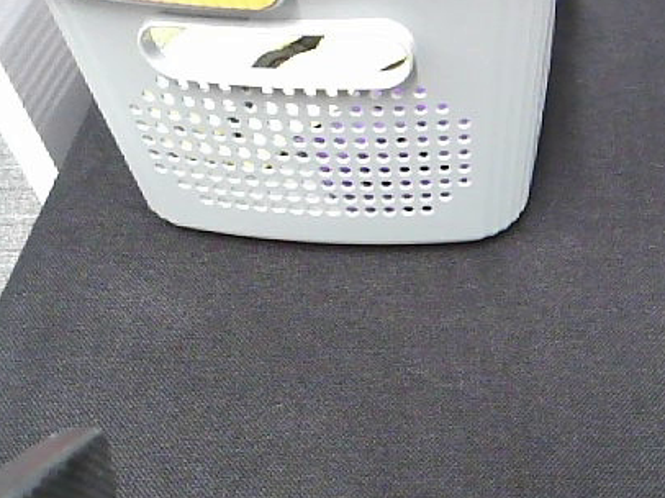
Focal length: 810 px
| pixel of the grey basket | x=326, y=159 |
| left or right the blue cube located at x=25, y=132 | no blue cube in this image |
